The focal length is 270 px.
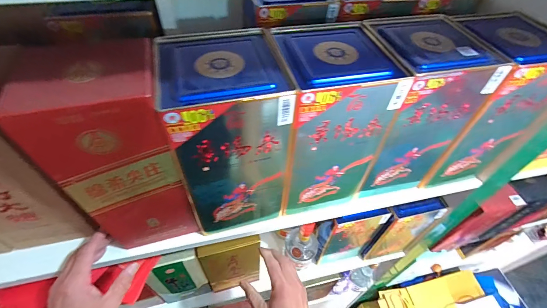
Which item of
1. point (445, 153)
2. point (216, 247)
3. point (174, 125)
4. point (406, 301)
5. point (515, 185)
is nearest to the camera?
point (174, 125)

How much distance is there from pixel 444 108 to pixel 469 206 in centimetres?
44.6

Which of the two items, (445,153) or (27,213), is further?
(445,153)

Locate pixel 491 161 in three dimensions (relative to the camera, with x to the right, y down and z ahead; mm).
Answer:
(419, 15, 527)

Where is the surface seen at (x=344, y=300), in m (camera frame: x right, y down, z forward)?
(0.375, 0.777, 1.456)

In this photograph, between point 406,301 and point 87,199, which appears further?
point 406,301

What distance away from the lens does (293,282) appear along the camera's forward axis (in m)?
0.47

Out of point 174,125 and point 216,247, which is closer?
point 174,125

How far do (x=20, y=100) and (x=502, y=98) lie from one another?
0.55 meters

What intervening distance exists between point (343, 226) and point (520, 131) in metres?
0.37

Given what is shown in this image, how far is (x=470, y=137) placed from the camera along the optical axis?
44.4cm

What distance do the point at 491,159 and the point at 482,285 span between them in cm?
98.0

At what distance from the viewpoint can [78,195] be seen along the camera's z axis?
0.31 m

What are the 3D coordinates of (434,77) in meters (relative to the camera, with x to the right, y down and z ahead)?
(0.190, -0.090, 0.323)

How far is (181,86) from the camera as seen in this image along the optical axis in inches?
11.14

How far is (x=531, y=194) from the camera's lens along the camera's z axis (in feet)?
2.38

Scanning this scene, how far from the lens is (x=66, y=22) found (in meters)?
0.38

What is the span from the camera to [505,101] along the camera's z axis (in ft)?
1.28

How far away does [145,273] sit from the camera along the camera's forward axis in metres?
0.53

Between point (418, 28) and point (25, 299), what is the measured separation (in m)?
0.70

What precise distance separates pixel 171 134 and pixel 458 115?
1.277 ft

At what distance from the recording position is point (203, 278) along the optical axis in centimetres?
67.8

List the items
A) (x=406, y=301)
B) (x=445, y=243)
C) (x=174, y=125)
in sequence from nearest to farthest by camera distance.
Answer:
(x=174, y=125) → (x=445, y=243) → (x=406, y=301)
